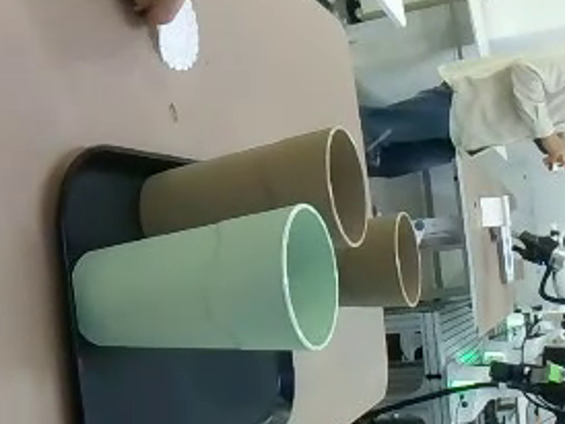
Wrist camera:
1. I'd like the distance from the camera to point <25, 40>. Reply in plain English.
From the viewpoint of this photo, point <25, 40> is 46.5 cm away.
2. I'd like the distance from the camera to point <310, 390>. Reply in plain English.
From the viewpoint of this photo, point <310, 390> is 83.3 cm away.
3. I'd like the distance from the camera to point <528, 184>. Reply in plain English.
From the viewpoint of this photo, point <528, 184> is 545.5 cm away.
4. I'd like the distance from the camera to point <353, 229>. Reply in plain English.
From the viewpoint of this photo, point <353, 229> is 54.8 cm away.
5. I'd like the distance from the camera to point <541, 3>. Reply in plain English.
From the viewpoint of this photo, point <541, 3> is 381.0 cm away.
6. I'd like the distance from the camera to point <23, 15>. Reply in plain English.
From the viewpoint of this photo, point <23, 15> is 46.6 cm away.
